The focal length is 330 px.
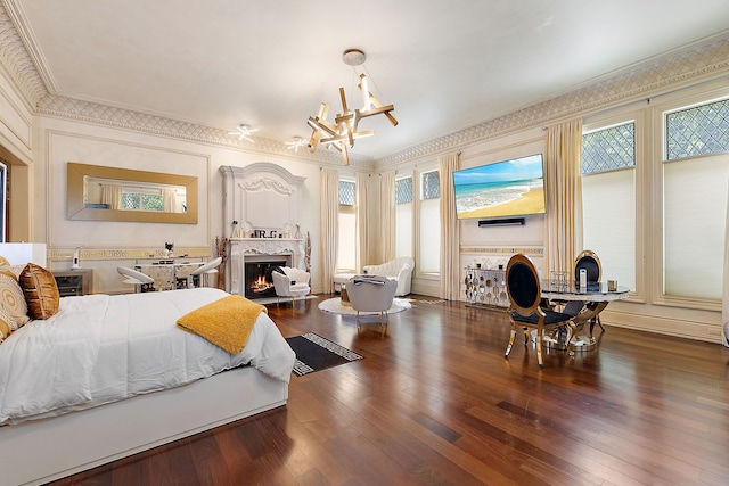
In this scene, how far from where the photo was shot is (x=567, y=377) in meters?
2.88

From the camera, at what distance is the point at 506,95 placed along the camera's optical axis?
16.6 ft

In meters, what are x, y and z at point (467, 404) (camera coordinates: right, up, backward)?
(0.75, -1.17, -2.40)

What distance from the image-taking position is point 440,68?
4285mm

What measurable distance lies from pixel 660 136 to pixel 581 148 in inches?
34.8

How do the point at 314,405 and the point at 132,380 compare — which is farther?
the point at 314,405

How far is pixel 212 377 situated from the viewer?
7.03 ft

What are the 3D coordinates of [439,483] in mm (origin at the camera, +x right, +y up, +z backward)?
(364, -1173, -1614)

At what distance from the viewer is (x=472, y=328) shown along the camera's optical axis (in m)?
4.52

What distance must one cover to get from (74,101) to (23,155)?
125 centimetres

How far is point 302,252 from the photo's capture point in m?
7.20

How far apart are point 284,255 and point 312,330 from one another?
295cm

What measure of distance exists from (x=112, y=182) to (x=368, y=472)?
19.8 ft

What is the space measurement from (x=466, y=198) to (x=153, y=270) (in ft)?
18.1

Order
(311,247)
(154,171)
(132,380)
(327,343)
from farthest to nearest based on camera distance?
(311,247) → (154,171) → (327,343) → (132,380)

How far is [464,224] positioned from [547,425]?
474 centimetres

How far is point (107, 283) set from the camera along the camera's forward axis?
17.6 feet

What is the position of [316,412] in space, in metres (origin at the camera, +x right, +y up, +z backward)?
(-0.34, -1.19, -2.32)

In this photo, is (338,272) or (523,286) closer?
(523,286)

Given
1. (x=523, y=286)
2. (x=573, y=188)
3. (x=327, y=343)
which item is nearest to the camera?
(x=523, y=286)

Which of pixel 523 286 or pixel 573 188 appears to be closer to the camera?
pixel 523 286

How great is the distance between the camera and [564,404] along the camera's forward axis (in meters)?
2.39

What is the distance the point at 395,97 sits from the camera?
5109 millimetres
